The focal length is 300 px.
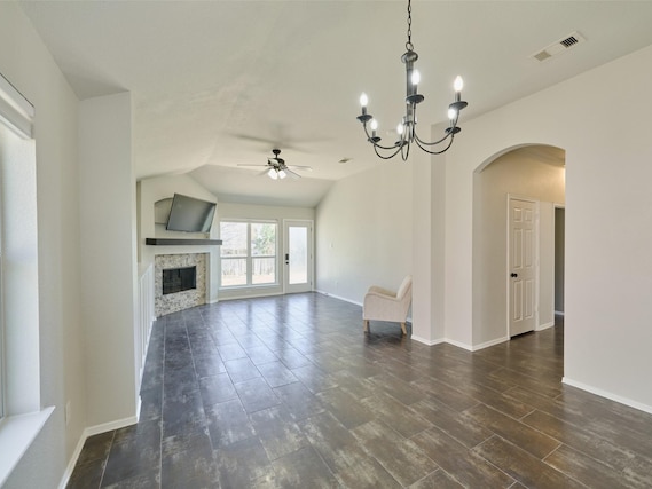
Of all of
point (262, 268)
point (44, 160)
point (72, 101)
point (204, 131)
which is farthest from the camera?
point (262, 268)

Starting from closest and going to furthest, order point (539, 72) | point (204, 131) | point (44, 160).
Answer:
point (44, 160) < point (539, 72) < point (204, 131)

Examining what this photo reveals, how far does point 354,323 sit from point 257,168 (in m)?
3.50

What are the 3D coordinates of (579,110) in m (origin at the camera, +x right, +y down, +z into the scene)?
(2.36, -1.25, 2.71)

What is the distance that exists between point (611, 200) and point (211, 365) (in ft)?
14.0

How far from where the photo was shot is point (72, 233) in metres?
2.05

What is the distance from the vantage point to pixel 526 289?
4.39 meters

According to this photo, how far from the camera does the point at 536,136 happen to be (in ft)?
9.97

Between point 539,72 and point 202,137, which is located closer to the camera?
point 539,72

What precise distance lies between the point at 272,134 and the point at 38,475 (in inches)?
150

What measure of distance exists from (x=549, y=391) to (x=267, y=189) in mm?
6231

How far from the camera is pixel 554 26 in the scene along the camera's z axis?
80.8 inches

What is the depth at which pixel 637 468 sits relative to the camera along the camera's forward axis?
68.9 inches

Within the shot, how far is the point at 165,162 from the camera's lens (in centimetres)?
445

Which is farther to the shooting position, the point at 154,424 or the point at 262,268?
the point at 262,268

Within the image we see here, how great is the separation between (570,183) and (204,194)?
640 centimetres

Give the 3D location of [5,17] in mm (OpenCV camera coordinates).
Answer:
(-1298, -921, 1279)

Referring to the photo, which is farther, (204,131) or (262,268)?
(262,268)

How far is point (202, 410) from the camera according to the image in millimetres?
2562

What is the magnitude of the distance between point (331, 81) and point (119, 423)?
332 centimetres

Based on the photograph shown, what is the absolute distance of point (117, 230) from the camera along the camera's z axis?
227 cm

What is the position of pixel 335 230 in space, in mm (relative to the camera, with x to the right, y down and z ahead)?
(248, -347, 7551)

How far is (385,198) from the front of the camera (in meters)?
5.80
